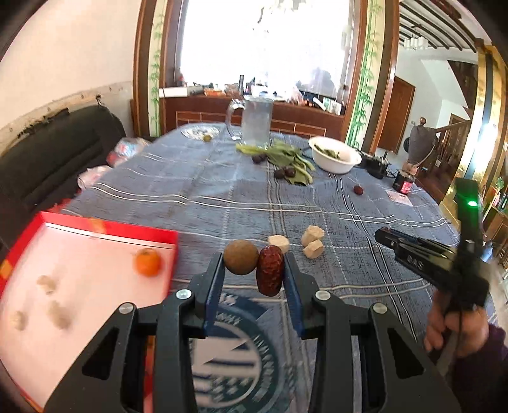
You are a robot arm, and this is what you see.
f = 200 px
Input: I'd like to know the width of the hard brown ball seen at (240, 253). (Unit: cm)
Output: 2.0 cm
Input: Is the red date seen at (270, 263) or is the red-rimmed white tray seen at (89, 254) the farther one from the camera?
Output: the red-rimmed white tray
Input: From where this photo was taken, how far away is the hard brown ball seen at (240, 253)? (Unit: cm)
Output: 10.8 cm
